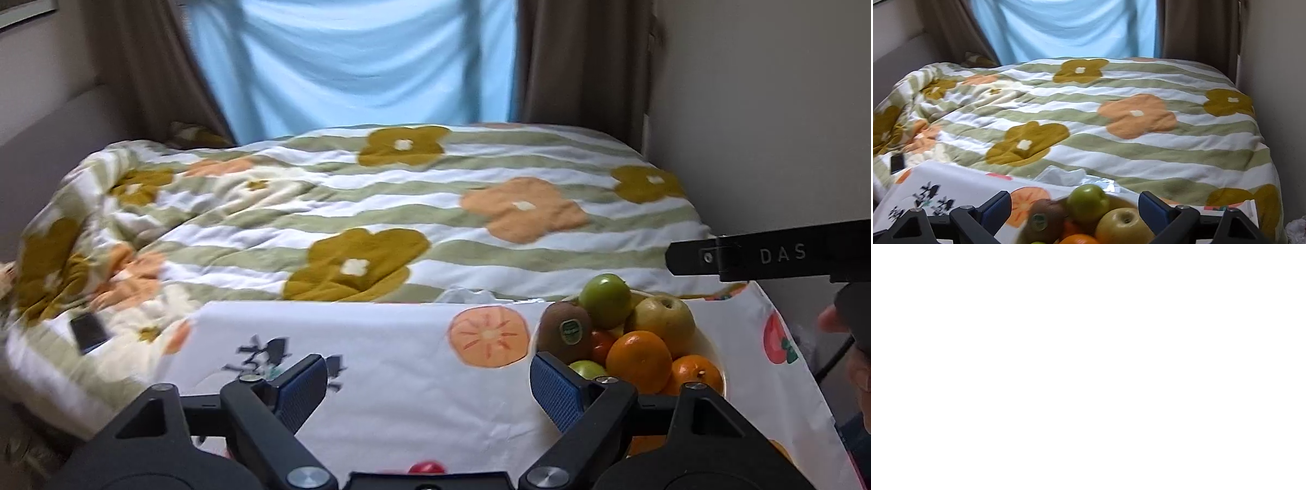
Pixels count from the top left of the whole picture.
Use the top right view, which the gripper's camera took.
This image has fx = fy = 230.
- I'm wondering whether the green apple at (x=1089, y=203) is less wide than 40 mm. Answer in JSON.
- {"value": false}
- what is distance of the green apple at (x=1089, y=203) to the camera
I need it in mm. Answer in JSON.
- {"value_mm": 281}
